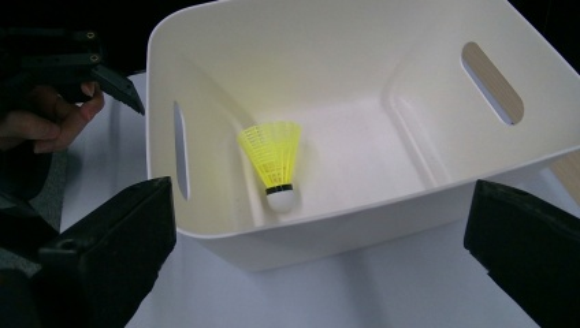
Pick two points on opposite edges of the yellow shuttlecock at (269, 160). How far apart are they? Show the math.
Physical size ≈ 8.2 cm
Edges: (269, 123), (269, 204)
Size in pixels = 204 - 123 = 81 px
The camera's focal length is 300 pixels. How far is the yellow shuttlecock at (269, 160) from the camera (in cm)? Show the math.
Depth = focal length × physical size / size in pixels = 300 × 8.2 / 81 = 30.4 cm
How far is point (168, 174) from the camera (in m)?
0.18
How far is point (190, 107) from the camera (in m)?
0.26
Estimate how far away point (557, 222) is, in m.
0.06
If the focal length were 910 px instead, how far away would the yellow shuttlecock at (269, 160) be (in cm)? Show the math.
Depth = focal length × physical size / size in pixels = 910 × 8.2 / 81 = 92.1 cm
